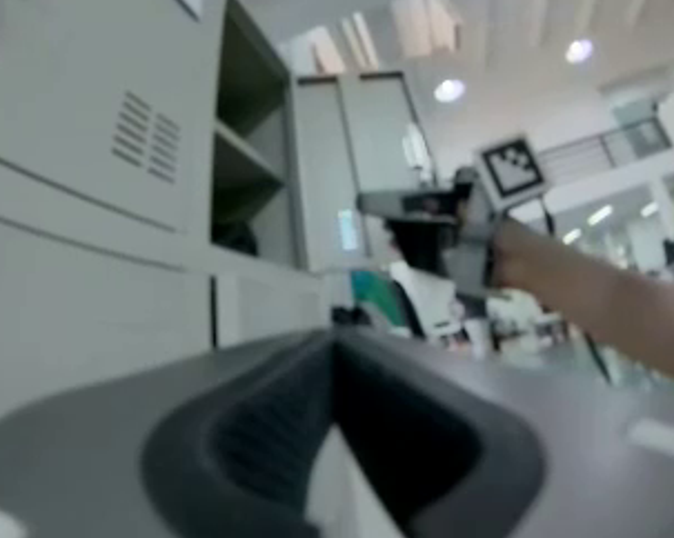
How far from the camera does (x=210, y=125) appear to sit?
1.071 ft

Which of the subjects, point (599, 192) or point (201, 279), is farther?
point (599, 192)

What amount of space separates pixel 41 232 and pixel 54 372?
7.9cm

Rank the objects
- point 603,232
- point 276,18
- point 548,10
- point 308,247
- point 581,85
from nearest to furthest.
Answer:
point 308,247, point 276,18, point 548,10, point 581,85, point 603,232

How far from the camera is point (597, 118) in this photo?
4872 mm

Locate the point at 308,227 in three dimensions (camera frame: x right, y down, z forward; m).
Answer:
(-0.048, -0.067, 0.558)

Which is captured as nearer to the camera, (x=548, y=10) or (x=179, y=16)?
(x=179, y=16)

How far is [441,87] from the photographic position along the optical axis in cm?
505.5

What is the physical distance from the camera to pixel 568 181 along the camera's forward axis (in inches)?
212.01

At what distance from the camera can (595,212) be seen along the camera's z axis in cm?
547.4

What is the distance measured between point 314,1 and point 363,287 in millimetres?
1678

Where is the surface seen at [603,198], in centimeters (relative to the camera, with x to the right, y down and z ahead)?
(490.0, -97.1, 518.5)

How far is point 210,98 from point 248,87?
0.368m

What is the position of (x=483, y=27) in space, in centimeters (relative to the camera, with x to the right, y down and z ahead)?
(216.3, -326.6, 367.5)

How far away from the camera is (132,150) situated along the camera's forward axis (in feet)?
0.737

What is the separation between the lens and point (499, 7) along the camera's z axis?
330.3 centimetres

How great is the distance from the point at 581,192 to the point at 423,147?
6432mm

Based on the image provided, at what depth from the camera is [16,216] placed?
14.2 centimetres

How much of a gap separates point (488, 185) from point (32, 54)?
375mm

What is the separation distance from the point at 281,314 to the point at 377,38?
4.697 metres

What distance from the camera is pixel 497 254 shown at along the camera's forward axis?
315 millimetres

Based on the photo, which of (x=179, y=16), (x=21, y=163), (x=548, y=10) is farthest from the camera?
(x=548, y=10)

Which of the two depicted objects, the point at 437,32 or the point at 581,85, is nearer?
the point at 437,32
